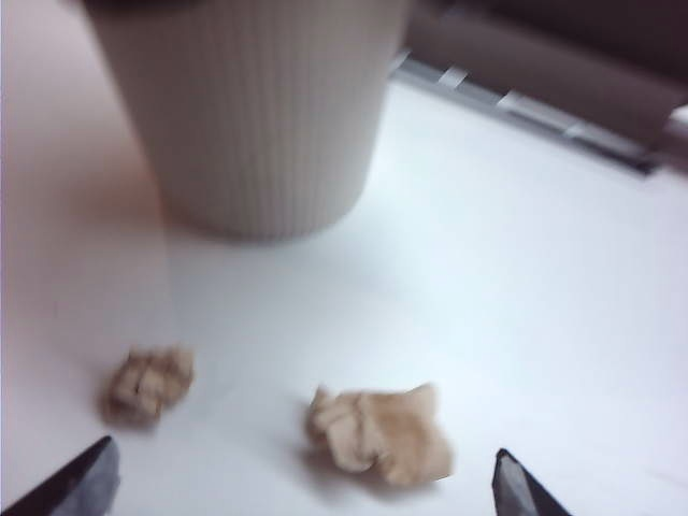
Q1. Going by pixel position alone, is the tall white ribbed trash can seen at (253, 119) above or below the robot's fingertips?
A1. Above.

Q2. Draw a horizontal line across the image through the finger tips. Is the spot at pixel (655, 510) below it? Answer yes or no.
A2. Yes.

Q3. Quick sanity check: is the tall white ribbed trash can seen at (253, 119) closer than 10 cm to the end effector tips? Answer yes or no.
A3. No.

